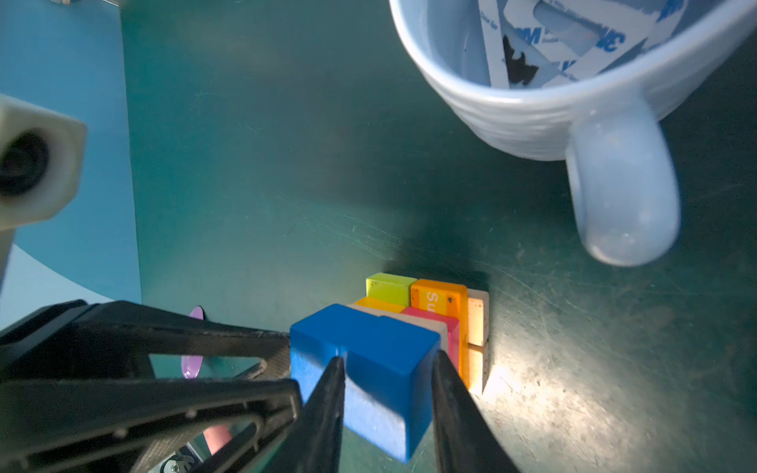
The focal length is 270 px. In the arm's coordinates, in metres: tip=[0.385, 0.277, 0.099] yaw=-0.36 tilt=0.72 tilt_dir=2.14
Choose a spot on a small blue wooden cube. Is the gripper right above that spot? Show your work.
Small blue wooden cube: at (387, 350)
Where the gripper would land: (378, 368)
Gap right in the image: about 0.001 m
Gap up in the image: about 0.005 m
Image right, in the arm's axes = (cos(yaw), sin(yaw)) = (cos(-0.36), sin(-0.36)) = (0.936, -0.352)
Image up, in the arm's axes = (-sin(yaw), cos(yaw)) = (0.352, 0.936)
Move = gap right * image right + gap up * image up = 0.001 * (0.936, -0.352) + 0.005 * (0.352, 0.936) = (0.003, 0.004) m
Target = tip + move = (0.385, 0.277) + (0.003, 0.004) = (0.388, 0.281) m
Distance to move = sqrt(0.003^2 + 0.004^2) = 0.005 m
Lined up (within 0.02 m)? 0.005 < 0.02, so yes
